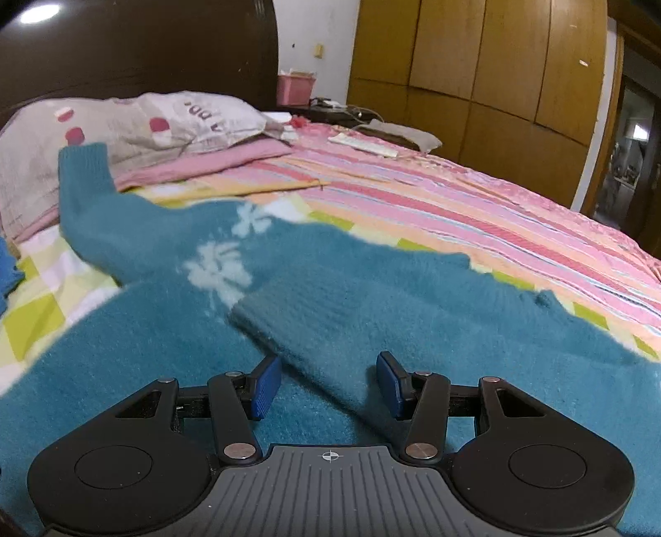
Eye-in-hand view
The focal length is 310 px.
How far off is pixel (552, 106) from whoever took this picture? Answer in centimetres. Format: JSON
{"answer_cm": 133.1}
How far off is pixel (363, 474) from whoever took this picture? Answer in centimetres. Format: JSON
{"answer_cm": 4.9}
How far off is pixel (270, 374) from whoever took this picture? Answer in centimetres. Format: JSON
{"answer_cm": 10.8}
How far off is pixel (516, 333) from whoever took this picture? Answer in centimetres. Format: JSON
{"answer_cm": 21.2}
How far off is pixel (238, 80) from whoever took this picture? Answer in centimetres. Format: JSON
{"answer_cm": 94.9}
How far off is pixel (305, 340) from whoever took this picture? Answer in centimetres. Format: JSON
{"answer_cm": 16.9}
